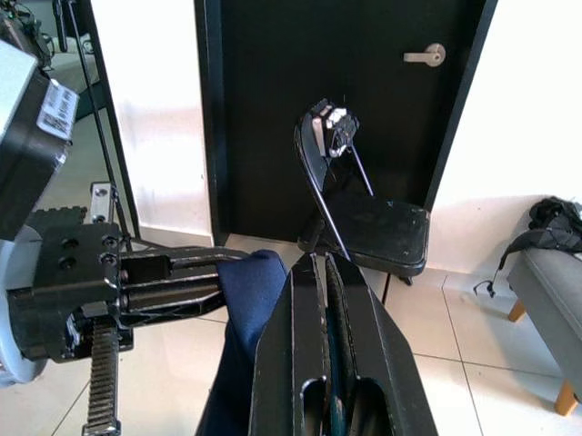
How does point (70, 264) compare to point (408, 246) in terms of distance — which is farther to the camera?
point (408, 246)

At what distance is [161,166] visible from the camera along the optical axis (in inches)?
51.79

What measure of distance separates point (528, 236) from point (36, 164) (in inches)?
49.79

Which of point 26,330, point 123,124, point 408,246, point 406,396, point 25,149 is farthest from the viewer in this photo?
point 123,124

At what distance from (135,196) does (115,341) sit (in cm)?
135.6

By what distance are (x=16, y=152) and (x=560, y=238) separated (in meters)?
1.273

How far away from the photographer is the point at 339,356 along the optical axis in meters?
0.072

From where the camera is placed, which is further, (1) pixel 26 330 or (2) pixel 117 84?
(2) pixel 117 84

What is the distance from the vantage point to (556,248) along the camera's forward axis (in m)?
1.049

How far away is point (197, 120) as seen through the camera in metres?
1.210

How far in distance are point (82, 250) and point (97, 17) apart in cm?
123.3

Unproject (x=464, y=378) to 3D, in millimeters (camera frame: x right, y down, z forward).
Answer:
(505, 489, 1060)

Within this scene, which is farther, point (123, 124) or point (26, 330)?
point (123, 124)

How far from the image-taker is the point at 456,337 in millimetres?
1177

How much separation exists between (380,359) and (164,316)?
11.6cm

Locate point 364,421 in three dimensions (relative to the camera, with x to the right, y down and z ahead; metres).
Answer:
(0.013, 0.038, 0.065)

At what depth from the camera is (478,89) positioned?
1.039 m

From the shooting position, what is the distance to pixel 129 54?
1.141 meters

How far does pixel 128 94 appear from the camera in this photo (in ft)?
3.942

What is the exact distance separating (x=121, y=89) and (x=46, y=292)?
48.78 inches

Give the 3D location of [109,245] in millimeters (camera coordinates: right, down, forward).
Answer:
(-76, 15, 153)

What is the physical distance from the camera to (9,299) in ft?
0.422

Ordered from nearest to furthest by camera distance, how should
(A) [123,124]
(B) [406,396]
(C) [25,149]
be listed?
(B) [406,396] < (C) [25,149] < (A) [123,124]
